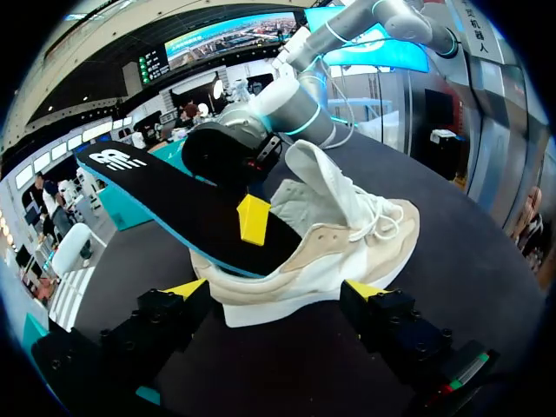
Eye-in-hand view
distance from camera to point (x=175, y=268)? 27.2 cm.
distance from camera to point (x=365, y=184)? 36.6 cm.
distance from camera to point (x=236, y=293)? 14.5 cm.
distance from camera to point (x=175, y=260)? 29.0 cm.
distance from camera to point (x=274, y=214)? 20.3 cm.
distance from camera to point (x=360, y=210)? 14.6 cm.
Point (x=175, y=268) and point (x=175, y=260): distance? 2.3 cm.
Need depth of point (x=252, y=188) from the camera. 17.9 cm.
